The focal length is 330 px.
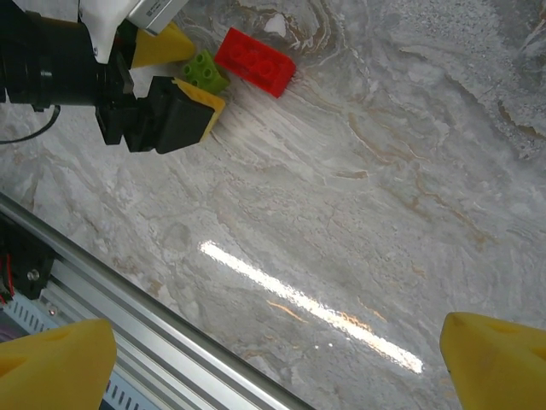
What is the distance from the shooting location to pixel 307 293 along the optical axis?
0.29 m

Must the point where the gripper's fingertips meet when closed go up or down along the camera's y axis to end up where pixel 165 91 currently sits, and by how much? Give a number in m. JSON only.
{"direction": "up", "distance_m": 0.116}

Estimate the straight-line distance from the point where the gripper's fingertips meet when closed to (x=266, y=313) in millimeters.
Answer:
217

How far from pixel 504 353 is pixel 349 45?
257mm

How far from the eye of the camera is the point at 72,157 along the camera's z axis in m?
0.39

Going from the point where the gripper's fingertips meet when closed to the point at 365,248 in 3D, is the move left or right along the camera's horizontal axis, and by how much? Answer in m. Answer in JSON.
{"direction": "right", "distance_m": 0.072}

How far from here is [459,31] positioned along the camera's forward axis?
0.24 meters

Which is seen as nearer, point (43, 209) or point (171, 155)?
point (171, 155)

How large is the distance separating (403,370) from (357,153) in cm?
17.5

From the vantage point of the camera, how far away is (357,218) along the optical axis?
0.27m

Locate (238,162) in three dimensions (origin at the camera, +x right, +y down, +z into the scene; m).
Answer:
(-0.033, -0.039, 0.309)

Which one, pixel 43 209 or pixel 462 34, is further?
pixel 43 209

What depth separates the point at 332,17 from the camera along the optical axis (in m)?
0.27

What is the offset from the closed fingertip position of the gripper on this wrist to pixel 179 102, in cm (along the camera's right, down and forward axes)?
(-6.9, -10.9, 14.4)

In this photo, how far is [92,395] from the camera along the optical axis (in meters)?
0.08

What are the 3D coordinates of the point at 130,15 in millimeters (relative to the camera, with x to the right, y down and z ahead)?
(-92, -122, 213)

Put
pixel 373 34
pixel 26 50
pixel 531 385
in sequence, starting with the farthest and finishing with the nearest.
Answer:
pixel 373 34
pixel 26 50
pixel 531 385

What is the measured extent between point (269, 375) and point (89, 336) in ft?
0.84

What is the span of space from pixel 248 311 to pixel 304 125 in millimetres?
174

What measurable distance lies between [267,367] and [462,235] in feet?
0.66

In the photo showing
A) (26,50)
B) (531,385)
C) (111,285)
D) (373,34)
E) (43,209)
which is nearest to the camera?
(531,385)

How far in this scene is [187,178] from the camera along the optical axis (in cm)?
33.0

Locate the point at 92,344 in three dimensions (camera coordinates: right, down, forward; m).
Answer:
(-0.046, 0.035, 0.084)

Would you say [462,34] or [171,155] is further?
[171,155]

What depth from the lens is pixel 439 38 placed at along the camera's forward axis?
24.5cm

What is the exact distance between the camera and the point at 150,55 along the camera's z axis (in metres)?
0.30

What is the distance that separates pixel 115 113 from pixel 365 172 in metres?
0.19
